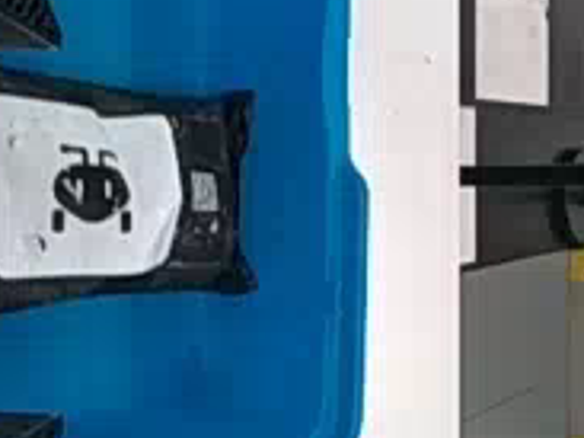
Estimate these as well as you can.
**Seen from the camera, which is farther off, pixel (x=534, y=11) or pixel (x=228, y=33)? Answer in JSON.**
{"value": "pixel (x=534, y=11)"}

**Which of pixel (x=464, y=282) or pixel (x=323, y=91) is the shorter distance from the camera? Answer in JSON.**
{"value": "pixel (x=323, y=91)"}

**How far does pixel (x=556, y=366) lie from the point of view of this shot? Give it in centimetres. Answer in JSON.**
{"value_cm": 215.7}

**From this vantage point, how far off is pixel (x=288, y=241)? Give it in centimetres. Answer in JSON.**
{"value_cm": 27.8}

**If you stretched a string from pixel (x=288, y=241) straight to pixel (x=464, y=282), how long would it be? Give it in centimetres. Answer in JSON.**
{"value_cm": 157.9}

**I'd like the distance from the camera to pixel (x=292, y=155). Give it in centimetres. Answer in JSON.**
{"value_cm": 27.5}

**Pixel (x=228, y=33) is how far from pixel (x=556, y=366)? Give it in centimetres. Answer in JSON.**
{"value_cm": 212.8}

